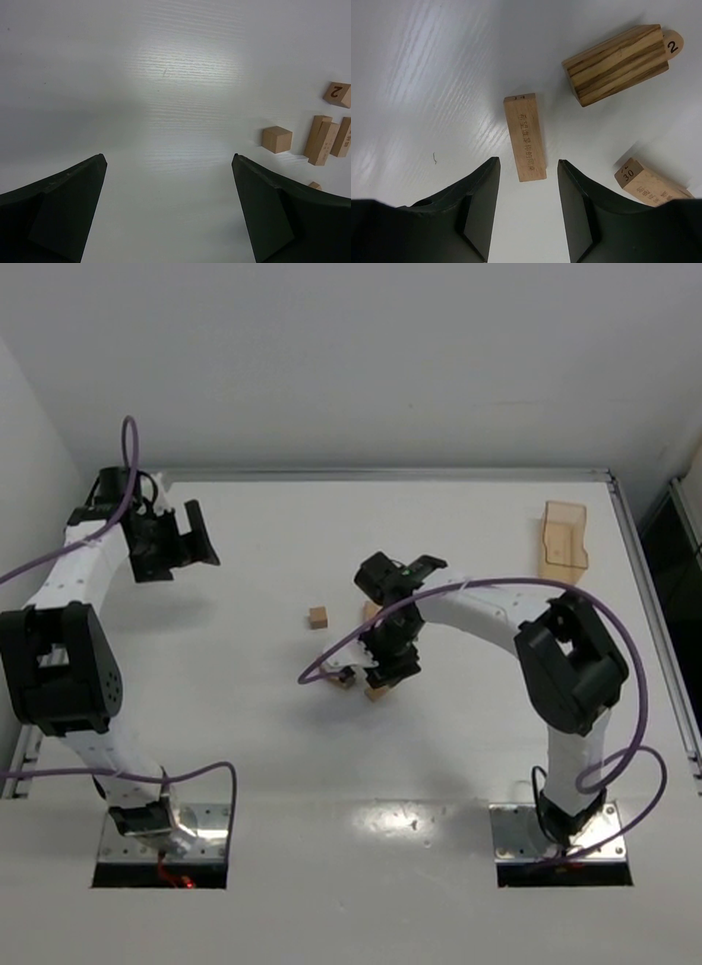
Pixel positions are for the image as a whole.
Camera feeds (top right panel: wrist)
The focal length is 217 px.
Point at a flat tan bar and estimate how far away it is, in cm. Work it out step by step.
Position in the image: (525, 136)
Endpoints: (519, 94), (533, 181)
Span in pixels = √((533 - 519)² + (181 - 94)²) = 88 px
True span ≈ 7.5 cm
Distance from the camera = focal length × true span / span in pixels = 217 × 7.5 / 88 = 18.5 cm
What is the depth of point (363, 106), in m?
0.173
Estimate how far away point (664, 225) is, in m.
0.037
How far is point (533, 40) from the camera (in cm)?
15.4
